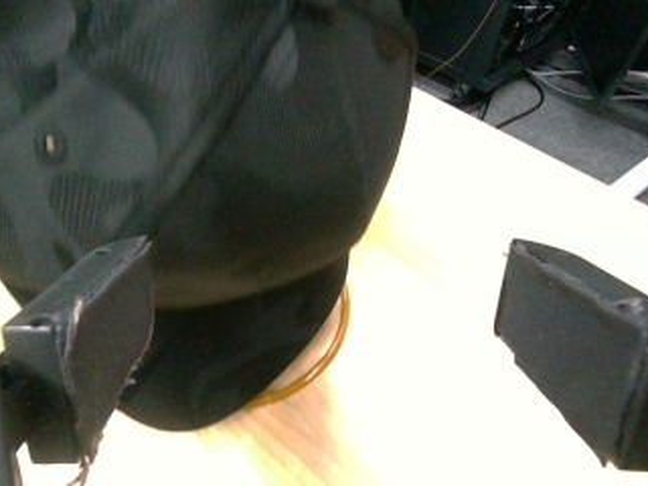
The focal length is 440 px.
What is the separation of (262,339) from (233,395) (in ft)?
0.114

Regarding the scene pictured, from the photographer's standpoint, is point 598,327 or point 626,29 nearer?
point 598,327

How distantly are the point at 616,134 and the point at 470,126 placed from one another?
1.466 metres

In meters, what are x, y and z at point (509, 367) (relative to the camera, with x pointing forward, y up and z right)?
(0.288, -0.078, 0.115)

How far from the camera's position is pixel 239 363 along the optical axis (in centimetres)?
23.9

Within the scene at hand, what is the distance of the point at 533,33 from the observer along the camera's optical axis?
1.721m

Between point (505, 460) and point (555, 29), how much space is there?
1.978 m

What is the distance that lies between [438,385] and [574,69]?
6.752ft

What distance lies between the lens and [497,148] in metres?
0.447

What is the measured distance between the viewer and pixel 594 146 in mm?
1572

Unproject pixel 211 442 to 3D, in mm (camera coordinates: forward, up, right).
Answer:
(241, -112, -63)

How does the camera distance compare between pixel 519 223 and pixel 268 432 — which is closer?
pixel 268 432

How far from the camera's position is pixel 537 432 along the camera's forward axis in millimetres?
262

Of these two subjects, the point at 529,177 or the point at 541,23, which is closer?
the point at 529,177

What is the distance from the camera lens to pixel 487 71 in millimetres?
1580

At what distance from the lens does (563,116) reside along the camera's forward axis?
169.3cm

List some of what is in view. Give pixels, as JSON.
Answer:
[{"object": "cap", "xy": [158, 152]}]

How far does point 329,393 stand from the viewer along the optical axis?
26.6cm
